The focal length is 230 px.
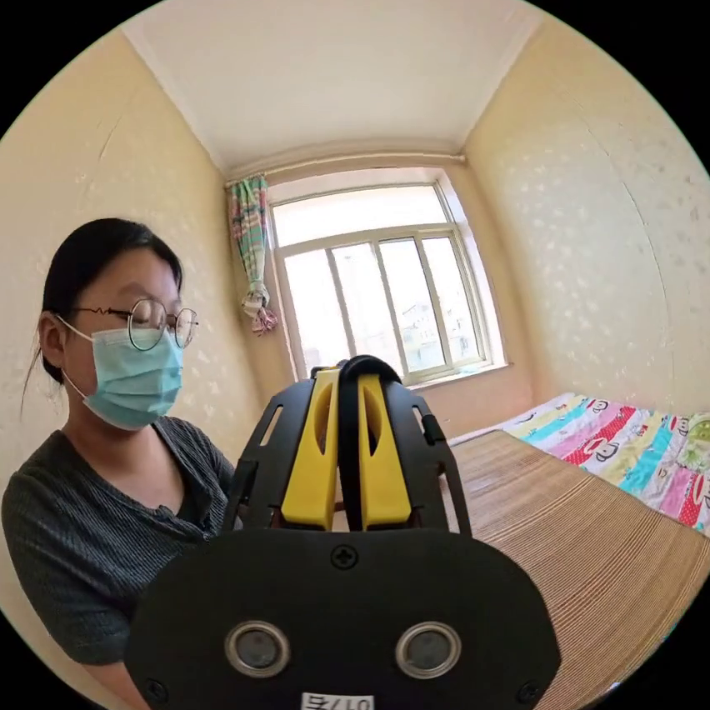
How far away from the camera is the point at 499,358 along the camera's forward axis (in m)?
1.83

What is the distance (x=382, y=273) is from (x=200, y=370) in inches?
62.22

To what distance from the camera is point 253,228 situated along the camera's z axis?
158.8cm

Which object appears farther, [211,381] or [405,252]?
[405,252]

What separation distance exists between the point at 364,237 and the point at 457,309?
104.5 cm

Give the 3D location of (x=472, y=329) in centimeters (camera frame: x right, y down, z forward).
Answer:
(108.0, -24.7, 200.0)

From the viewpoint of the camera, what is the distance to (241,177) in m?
1.58

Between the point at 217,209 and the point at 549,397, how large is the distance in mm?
3103

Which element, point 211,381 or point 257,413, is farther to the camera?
point 257,413

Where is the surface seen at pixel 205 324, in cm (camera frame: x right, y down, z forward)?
(-85.5, -19.2, 117.5)

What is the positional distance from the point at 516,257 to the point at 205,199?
8.145 ft

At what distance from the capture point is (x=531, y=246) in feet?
4.81

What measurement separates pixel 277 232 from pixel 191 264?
3.601 ft

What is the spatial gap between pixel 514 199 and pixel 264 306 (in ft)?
7.26

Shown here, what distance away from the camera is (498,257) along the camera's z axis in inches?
70.34

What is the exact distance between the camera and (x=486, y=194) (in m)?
1.74

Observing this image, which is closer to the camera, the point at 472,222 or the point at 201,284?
the point at 201,284

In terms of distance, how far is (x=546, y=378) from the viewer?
62.74 inches

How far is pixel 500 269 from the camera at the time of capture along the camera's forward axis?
1783mm

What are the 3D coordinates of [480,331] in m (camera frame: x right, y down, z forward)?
(1.148, -0.234, 1.979)

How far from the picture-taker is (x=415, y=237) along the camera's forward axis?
6.498 feet
